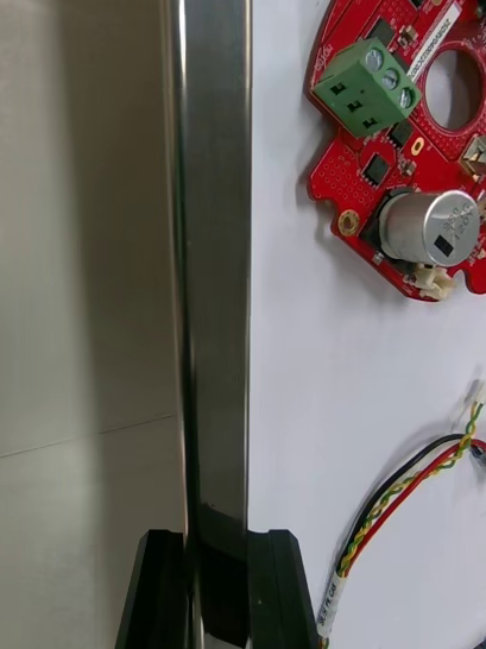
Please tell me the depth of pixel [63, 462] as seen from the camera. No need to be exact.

115 mm

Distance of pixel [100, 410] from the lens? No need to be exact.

115 mm

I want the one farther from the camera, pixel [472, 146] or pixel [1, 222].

pixel [472, 146]

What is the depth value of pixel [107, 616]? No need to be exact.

136 mm

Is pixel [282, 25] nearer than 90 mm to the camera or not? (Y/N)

N

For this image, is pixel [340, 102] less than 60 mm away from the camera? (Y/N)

N

